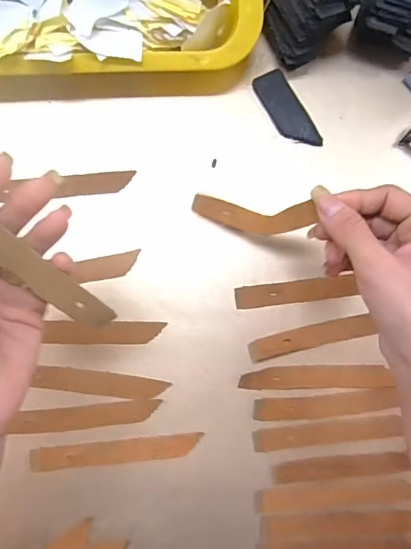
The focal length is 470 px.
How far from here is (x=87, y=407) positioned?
34.9cm

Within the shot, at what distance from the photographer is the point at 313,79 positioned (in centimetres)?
37.8

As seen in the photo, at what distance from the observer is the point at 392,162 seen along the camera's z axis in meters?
0.379

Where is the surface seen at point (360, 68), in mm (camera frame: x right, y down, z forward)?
(123, -164, 384)

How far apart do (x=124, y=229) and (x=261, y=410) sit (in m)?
0.172

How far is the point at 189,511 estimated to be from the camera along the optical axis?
0.349 metres

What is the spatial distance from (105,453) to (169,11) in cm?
32.5

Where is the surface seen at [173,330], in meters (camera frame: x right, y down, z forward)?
(-0.025, 0.042, 0.360)

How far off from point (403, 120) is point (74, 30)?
0.256 meters

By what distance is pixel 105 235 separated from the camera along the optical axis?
1.173 feet

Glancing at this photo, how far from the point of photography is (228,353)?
0.360 metres

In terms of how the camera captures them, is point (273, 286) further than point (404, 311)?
Yes

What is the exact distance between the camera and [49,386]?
13.56 inches

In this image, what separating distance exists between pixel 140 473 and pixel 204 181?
0.742 ft

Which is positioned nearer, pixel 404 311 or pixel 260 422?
pixel 404 311

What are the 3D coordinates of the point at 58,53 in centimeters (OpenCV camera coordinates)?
(-10.1, -15.1, 32.6)

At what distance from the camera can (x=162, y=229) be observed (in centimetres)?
36.5

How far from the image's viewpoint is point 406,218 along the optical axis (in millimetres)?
289

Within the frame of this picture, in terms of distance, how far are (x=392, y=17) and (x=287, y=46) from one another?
0.074 meters

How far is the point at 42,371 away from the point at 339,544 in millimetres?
254

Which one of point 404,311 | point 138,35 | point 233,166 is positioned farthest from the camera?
point 233,166

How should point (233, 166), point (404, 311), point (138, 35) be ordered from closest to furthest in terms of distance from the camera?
point (404, 311), point (138, 35), point (233, 166)
